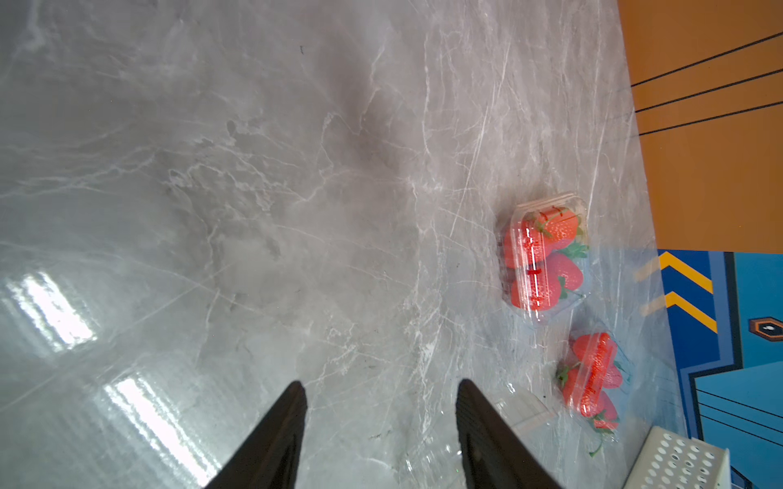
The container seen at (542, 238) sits 20 cm from the gripper's fingertips.
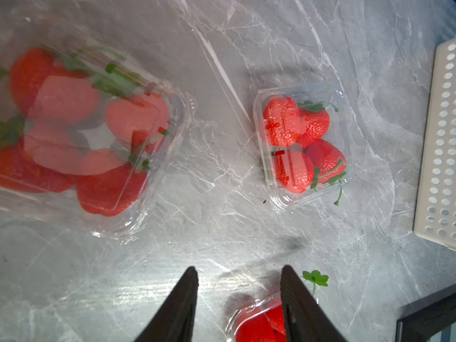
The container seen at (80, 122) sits 12 cm from the gripper's fingertips.
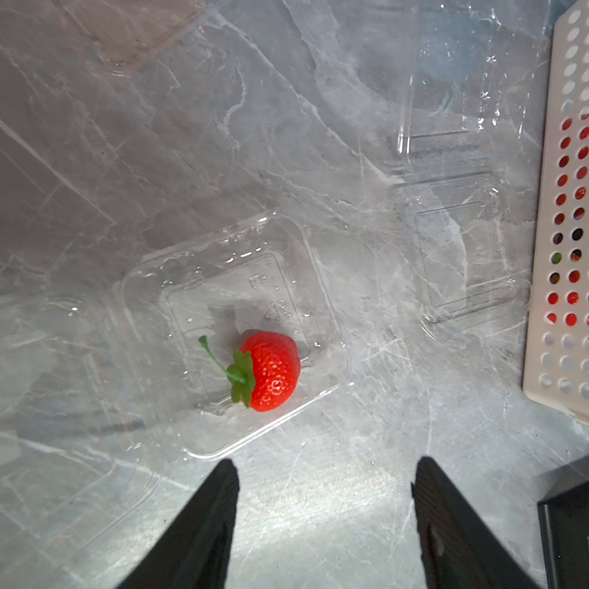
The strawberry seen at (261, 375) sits 8 cm from the gripper's fingertips.
